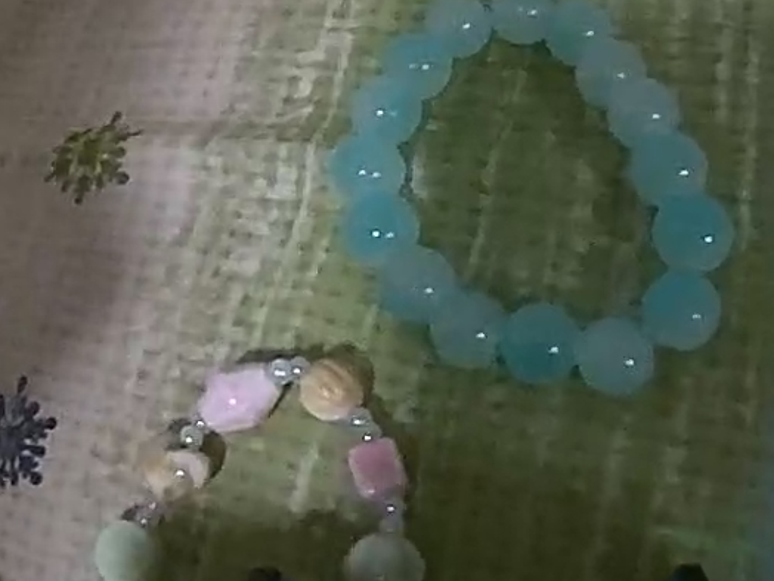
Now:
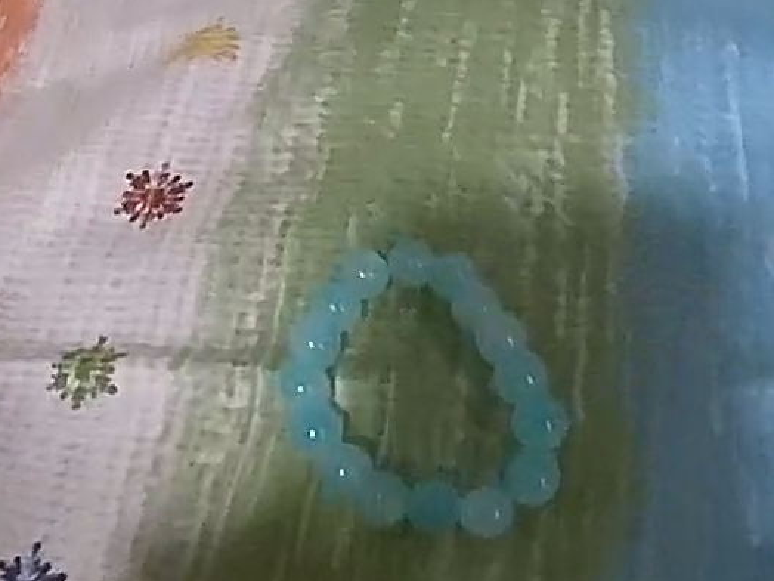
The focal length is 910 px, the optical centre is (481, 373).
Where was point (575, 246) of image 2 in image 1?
[740, 5]
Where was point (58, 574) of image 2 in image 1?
[47, 418]
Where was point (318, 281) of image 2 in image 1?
[395, 36]
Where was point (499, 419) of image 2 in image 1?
[637, 225]
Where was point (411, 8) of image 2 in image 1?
out of view
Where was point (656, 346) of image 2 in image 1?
out of view
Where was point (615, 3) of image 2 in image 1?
out of view
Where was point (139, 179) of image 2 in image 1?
out of view
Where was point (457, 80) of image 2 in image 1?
out of view
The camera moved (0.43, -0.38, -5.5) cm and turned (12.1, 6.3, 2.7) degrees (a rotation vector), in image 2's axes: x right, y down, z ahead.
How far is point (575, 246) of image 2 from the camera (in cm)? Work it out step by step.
In image 1: (740, 5)
Lens distortion: too large to triangulate
Estimated depth ≈ 21.6 cm
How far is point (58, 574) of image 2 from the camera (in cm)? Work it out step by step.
In image 1: (47, 418)
Lens distortion: too large to triangulate
Estimated depth ≈ 19.2 cm
